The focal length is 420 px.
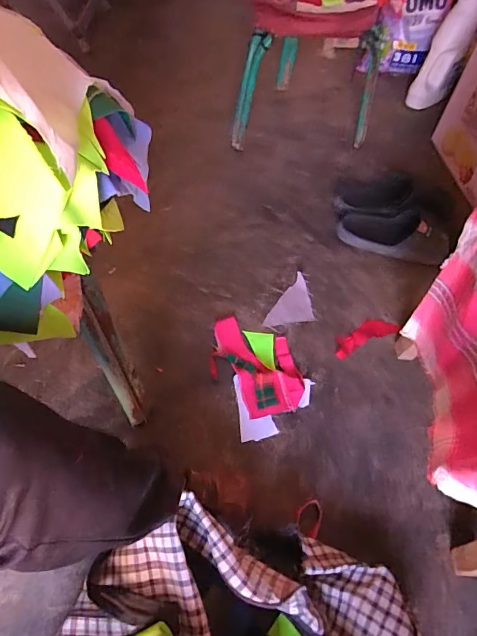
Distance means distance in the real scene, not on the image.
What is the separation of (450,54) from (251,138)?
1.966ft

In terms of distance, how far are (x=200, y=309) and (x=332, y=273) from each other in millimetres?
290

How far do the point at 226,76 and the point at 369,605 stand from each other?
4.840 ft

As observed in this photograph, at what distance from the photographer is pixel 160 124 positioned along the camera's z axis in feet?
4.022

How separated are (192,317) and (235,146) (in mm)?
552

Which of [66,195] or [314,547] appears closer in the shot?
[66,195]

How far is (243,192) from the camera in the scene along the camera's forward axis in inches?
40.93

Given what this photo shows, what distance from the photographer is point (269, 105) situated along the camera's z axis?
1195 mm

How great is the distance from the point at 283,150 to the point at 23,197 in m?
0.948

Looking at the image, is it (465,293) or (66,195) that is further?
(465,293)

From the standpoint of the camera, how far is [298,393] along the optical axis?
27.94 inches

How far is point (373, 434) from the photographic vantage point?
0.688 meters

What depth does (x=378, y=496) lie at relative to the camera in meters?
0.642

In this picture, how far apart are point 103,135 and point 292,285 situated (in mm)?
564

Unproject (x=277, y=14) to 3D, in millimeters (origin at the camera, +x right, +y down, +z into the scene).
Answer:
(85, -692, 1000)

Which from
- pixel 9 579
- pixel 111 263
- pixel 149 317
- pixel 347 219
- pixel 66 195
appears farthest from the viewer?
pixel 347 219

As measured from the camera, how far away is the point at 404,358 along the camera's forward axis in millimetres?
795

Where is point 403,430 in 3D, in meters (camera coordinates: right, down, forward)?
(0.271, 0.188, 0.704)

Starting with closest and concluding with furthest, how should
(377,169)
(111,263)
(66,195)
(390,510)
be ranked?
(66,195)
(390,510)
(111,263)
(377,169)

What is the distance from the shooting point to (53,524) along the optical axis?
0.271 metres

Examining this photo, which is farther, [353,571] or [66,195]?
[353,571]

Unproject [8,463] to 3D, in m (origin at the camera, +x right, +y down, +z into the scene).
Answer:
(-0.133, 0.084, 0.226)

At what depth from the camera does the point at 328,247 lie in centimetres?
94.3
